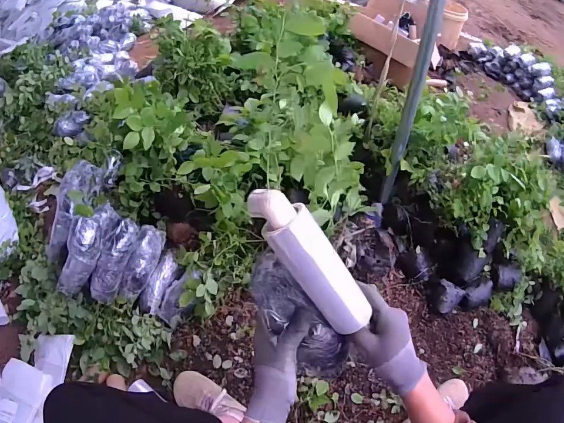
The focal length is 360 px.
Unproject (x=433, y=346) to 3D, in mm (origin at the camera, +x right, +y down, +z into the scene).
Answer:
(396, 342, 834)

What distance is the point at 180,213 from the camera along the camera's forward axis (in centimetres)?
91.9

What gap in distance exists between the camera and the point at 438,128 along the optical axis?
32.19 inches

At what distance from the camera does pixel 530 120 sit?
61.79 inches

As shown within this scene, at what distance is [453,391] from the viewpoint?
0.74m

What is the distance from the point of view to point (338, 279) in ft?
1.22

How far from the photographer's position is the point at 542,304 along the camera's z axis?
917 millimetres

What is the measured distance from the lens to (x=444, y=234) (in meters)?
0.95

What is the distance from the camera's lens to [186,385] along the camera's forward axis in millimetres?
715

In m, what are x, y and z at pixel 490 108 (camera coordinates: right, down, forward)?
(1.110, -0.587, 1.666)

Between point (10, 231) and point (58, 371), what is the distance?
20.46 inches

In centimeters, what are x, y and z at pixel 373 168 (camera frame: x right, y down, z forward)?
(26.5, -12.9, 103.4)

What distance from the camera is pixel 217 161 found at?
2.248 ft

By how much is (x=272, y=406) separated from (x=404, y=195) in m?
0.78
